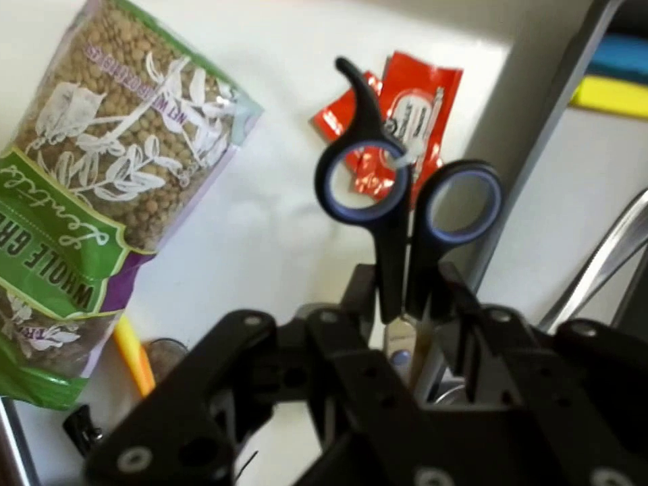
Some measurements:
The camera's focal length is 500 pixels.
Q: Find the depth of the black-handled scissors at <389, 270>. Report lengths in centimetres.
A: 16.4
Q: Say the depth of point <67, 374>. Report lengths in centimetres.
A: 26.8
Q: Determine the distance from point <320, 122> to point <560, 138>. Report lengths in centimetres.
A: 12.5
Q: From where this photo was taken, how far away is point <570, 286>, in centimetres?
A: 27.9
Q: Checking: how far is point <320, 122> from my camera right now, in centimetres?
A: 27.1
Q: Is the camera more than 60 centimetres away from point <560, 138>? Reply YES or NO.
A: NO.
